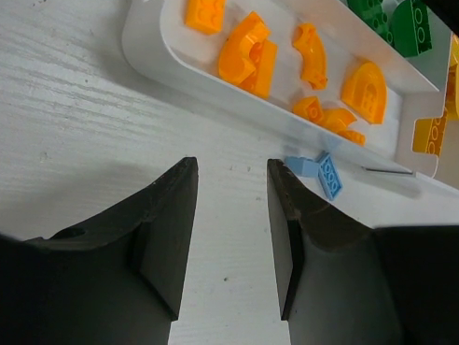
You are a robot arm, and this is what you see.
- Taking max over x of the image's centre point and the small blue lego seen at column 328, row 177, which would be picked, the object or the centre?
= the object
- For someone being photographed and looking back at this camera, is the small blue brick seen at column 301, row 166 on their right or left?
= left
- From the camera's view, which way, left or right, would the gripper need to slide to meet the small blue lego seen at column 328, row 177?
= right
